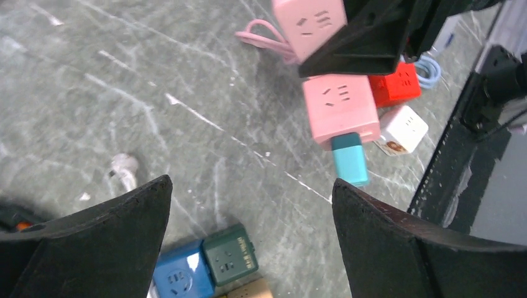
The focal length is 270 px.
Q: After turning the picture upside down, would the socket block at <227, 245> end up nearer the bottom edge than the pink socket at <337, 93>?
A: no
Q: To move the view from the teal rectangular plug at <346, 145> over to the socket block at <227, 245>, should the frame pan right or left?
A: left
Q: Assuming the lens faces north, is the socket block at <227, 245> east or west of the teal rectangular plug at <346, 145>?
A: west
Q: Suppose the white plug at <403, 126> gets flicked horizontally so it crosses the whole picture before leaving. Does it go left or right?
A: left
